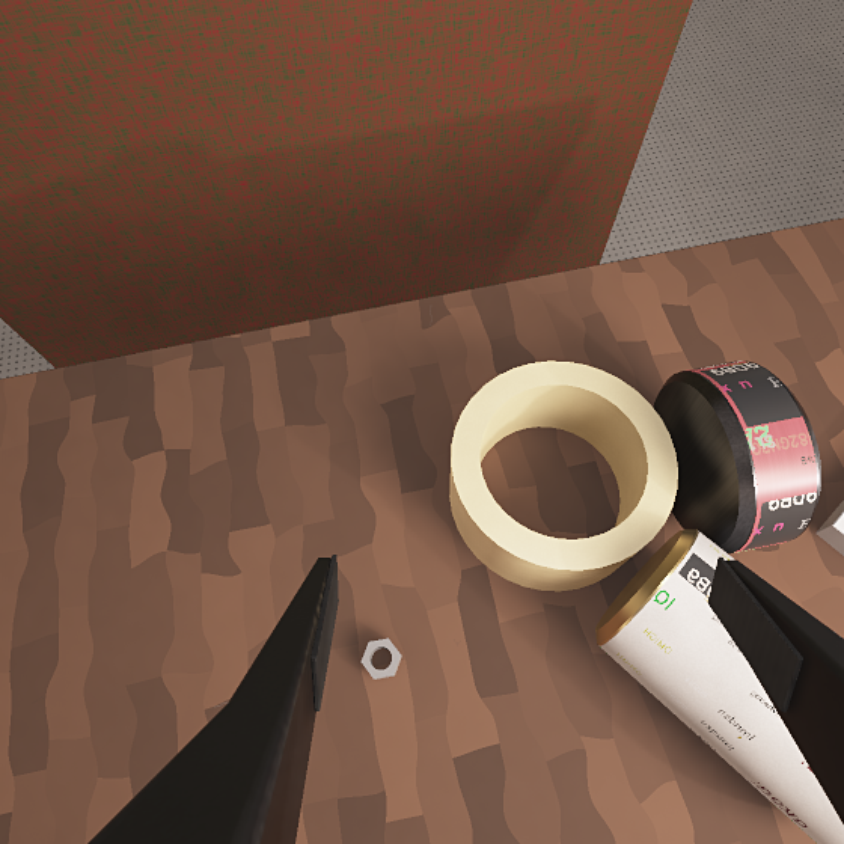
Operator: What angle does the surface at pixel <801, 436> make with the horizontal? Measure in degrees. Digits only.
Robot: 13
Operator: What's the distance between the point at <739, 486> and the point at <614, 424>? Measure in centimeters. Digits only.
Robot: 7
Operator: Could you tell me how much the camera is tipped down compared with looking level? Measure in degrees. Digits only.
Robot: 64
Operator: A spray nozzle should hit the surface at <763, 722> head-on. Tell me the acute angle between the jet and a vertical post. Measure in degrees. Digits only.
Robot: 38
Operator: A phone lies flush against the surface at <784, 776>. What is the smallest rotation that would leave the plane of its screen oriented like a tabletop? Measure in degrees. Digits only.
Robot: 58
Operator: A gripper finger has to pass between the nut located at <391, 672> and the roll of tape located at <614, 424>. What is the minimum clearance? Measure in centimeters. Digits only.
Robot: 6
